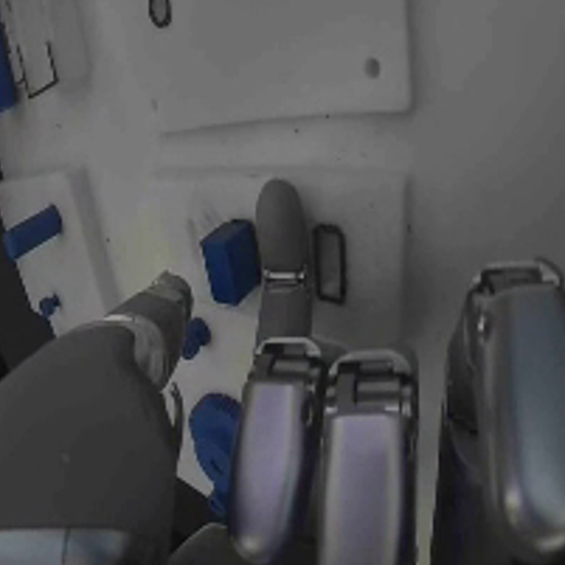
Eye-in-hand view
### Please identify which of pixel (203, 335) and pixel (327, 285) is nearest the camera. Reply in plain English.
Pixel (327, 285) is in front.

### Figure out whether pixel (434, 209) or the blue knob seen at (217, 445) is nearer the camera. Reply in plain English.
That's pixel (434, 209).

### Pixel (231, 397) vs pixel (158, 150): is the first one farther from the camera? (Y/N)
Y

